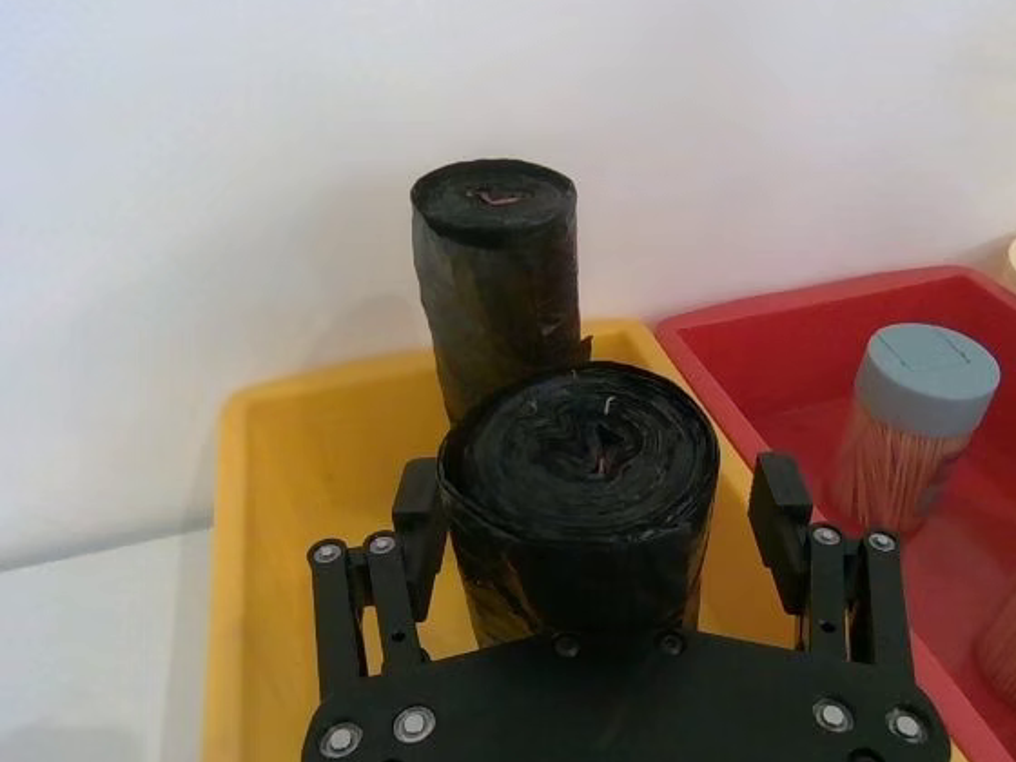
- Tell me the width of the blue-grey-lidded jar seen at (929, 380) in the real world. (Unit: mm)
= 46
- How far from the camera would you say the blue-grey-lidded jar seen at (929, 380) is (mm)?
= 282
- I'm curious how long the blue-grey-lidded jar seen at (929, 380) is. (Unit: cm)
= 9.5
